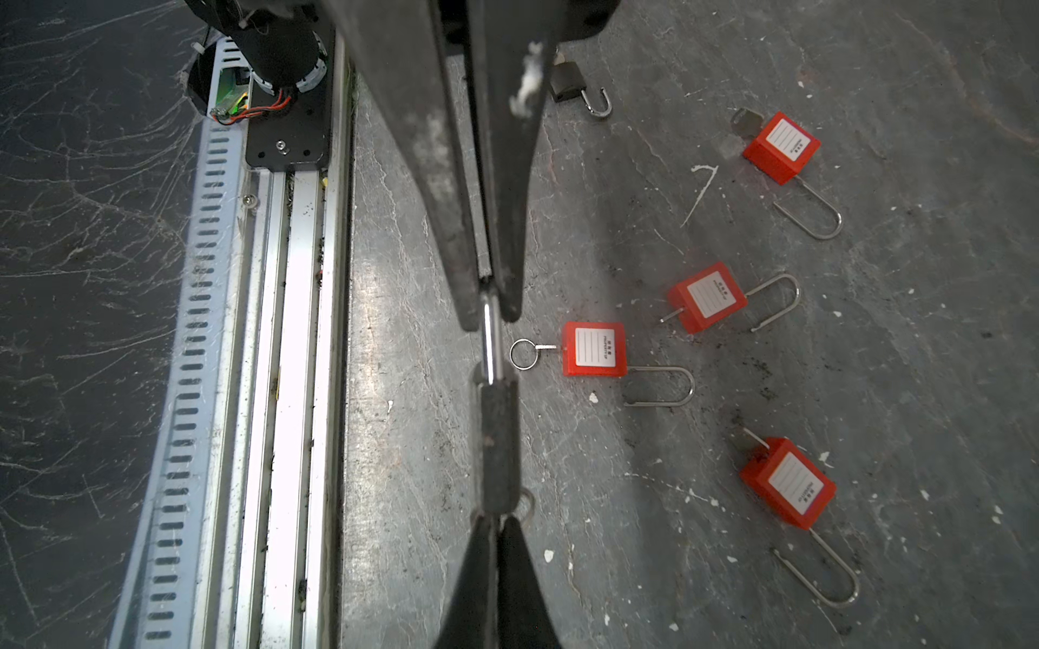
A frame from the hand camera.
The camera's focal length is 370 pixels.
<question>Work out how far the red padlock at <784, 147> is from the camera's viewpoint. [inches]</question>
<answer>12.5</answer>
<question>narrower than 3in, the red padlock at <784, 147>? True or false?</question>
<answer>True.</answer>
